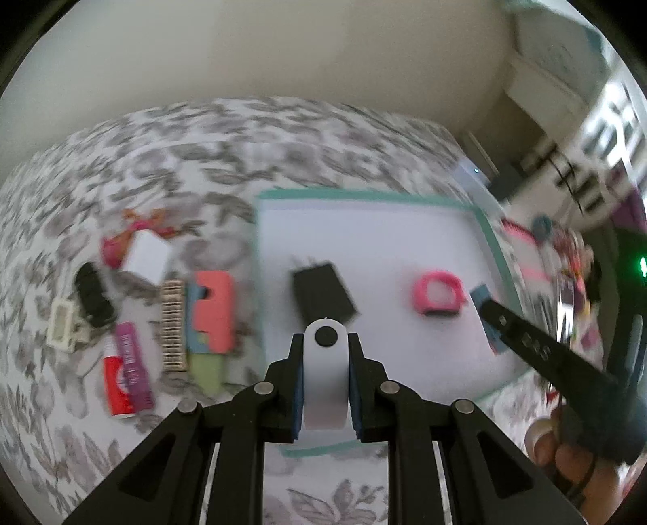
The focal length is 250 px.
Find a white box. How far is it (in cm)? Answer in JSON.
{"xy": [145, 259], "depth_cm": 17.0}
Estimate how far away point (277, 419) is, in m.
0.067
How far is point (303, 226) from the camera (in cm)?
24.3
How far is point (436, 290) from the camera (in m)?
0.242
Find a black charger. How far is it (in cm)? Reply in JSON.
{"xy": [323, 293], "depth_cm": 19.0}
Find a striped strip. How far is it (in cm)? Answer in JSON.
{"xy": [174, 325], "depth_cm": 17.3}
